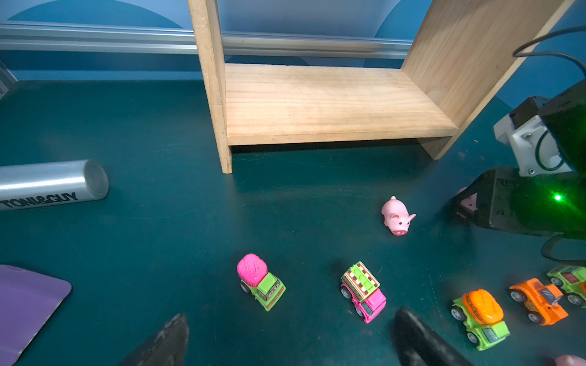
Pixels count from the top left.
quick one: in the image, would the pink pig go down or up to get to the pink truck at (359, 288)?

down

Which direction must the pink pig be moved, horizontally, to be centred in the photograph?

left

What horizontal direction in the frame should the pink truck be shifted so that it lines up with the gripper?

left

